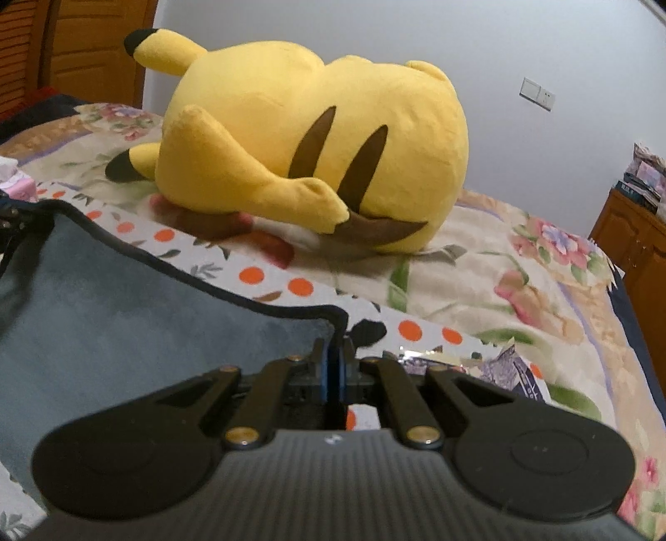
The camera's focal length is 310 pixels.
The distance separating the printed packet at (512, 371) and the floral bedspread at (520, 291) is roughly 245 mm.
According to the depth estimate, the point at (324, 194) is 269 mm from the camera.
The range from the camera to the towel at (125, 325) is 155 mm.
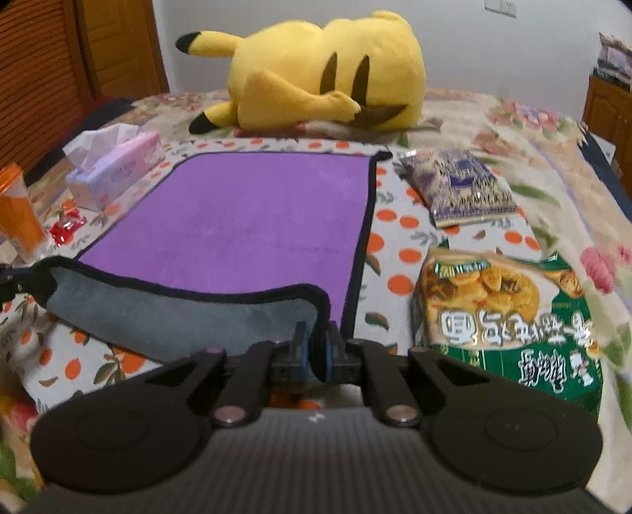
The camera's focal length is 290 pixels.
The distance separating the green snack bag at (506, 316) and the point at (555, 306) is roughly 49 mm.
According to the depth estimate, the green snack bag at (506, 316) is 150 mm from the camera.
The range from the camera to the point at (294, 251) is 254 mm.
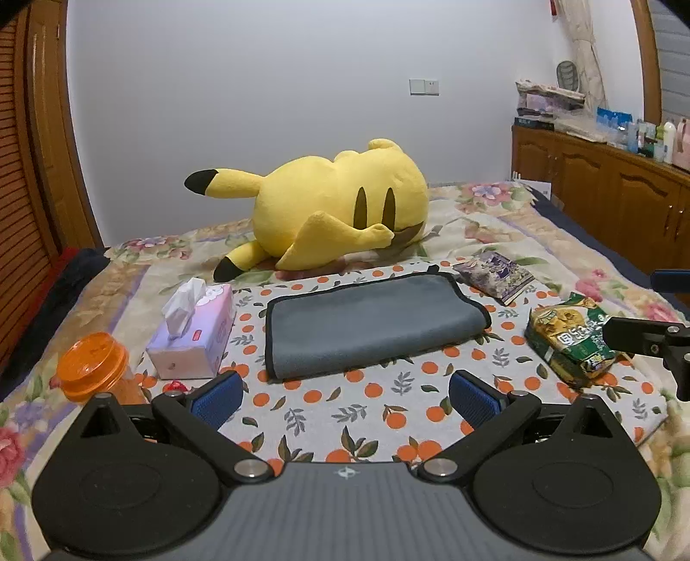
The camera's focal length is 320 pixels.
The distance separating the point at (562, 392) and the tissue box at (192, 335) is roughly 464 mm.
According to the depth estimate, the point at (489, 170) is 1756 mm from the camera.
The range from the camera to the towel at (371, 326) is 435 mm.
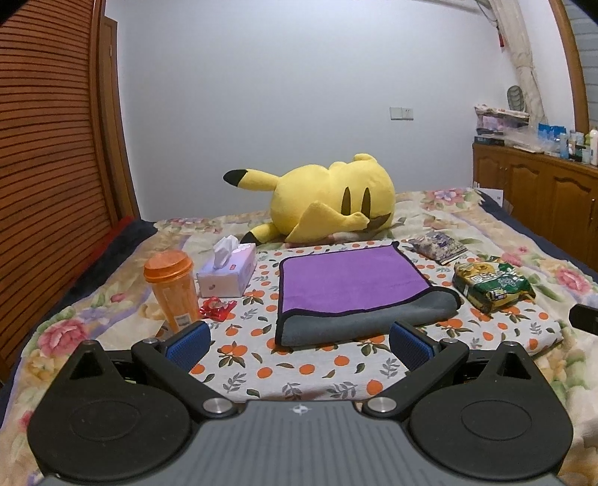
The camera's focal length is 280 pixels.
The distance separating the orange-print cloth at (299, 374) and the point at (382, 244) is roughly 471 mm.
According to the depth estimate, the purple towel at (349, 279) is 565 mm from the camera.
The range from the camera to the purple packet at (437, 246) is 610 mm.
